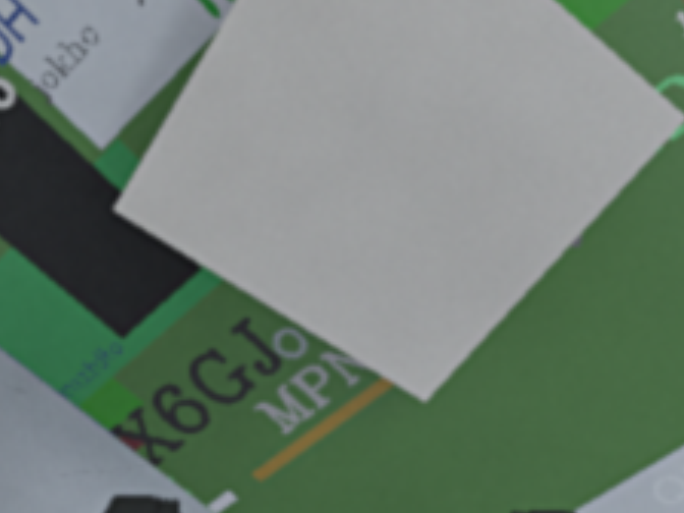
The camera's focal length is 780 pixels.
3D dist the tile at <392, 126> to the book at <667, 349>: 2.7 inches.
depth to the tile at <392, 126>: 4.5 inches.
distance camera to the book at <667, 349>: 5.5 inches.
sensor-to-spot at pixel <569, 141> distance: 4.5 inches.
farther one between the spot at pixel <590, 462> and the spot at pixel <648, 218>: The spot at pixel <590, 462>.
the spot at pixel <334, 145> camera depth: 4.5 inches.
